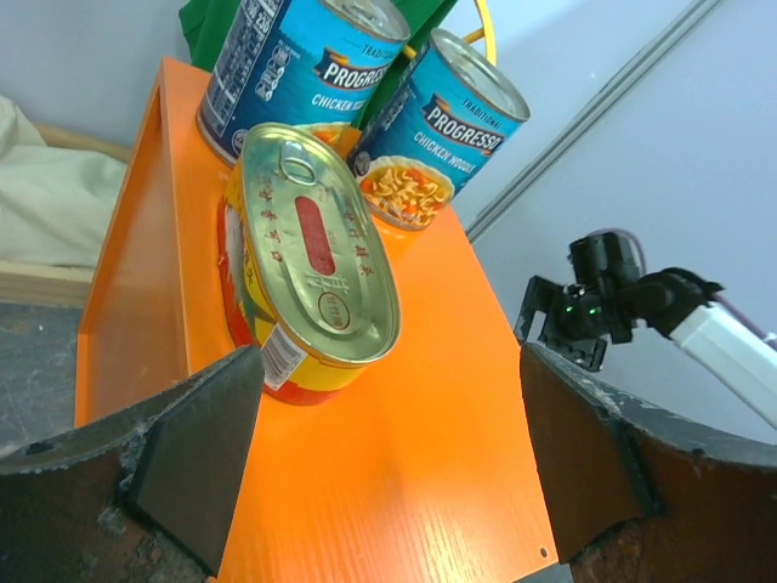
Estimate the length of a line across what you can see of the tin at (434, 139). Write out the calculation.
Real size ≈ 7.3 cm
Endpoints: (391, 99), (473, 175)
Apparent size = √((473 − 391)² + (175 − 99)²) = 112 px
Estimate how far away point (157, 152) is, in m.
0.315
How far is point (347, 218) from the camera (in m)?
0.246
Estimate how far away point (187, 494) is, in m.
0.095
